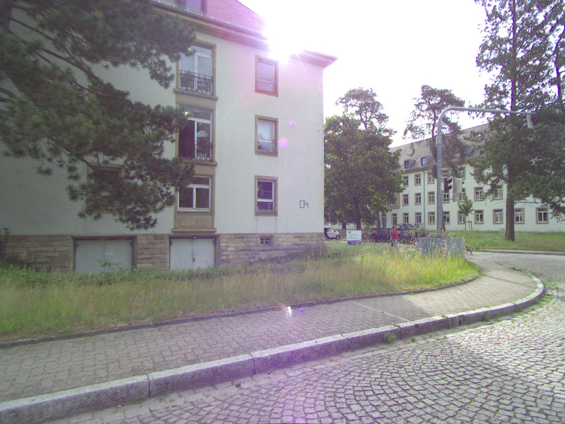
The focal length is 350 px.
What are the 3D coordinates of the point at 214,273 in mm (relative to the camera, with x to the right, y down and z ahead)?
(-1828, 1595, 9400)

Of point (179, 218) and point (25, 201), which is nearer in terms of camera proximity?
point (25, 201)

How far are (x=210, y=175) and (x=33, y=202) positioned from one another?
796 centimetres

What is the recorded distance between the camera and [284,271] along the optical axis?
9.18 metres

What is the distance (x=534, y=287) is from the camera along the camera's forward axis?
814 centimetres

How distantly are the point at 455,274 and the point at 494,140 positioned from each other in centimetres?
2017

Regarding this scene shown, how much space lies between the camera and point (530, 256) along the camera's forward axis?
642 inches

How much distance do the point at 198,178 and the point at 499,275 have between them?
689 inches

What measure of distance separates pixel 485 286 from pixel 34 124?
10227mm

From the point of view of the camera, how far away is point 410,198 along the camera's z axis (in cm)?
6589

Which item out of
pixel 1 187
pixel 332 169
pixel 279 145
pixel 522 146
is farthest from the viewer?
pixel 332 169

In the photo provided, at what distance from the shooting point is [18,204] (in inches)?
594

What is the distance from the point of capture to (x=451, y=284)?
8281 mm

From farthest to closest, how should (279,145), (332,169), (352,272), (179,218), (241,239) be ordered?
1. (332,169)
2. (279,145)
3. (241,239)
4. (179,218)
5. (352,272)

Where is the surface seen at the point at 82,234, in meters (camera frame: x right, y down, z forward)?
(-9.20, 0.98, 16.27)

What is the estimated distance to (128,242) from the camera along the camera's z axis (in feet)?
57.2

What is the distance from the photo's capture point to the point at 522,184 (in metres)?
21.9

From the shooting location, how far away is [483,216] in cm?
5324

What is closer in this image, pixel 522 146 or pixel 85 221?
pixel 85 221

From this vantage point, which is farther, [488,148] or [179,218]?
[488,148]

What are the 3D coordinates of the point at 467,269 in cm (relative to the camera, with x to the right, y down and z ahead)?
(563, 169, 1039)

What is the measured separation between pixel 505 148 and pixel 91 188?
25.5 metres

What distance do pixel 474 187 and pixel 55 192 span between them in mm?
56628
